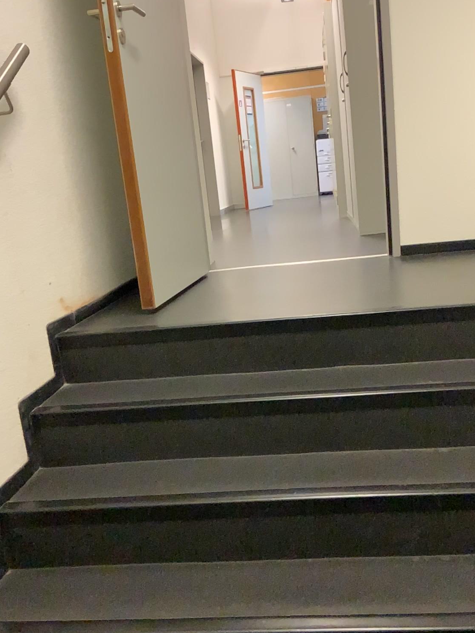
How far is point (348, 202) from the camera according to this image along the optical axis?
4766 millimetres

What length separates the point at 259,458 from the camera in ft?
6.14

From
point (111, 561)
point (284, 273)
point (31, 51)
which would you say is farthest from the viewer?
point (284, 273)

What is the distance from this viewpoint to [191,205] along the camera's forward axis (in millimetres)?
3039

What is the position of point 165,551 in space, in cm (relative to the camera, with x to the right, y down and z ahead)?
(-18, 60, 174)

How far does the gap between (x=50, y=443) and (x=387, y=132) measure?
6.56 feet

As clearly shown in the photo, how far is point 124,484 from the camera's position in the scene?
1.85 meters

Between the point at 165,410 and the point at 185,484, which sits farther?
the point at 165,410

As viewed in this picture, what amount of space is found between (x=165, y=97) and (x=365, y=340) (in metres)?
1.39

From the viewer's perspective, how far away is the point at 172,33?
3.01 m

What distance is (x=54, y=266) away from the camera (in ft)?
7.45

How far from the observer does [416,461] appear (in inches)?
69.1

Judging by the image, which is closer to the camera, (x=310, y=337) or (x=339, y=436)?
(x=339, y=436)

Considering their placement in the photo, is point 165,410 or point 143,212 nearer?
point 165,410

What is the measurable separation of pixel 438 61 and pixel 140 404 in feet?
6.95

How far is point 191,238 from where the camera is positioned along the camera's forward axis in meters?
3.01

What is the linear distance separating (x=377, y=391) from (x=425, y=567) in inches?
19.4

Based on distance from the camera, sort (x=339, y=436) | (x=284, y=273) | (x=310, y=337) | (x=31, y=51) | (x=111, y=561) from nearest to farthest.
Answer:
(x=111, y=561)
(x=339, y=436)
(x=310, y=337)
(x=31, y=51)
(x=284, y=273)

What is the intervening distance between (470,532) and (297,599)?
45 cm

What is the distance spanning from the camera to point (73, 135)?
2515 mm

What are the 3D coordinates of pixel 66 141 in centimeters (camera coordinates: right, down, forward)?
(-61, -62, 245)

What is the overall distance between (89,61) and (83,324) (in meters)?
1.07

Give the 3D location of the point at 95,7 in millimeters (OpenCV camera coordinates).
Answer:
(-485, -1058, 2366)
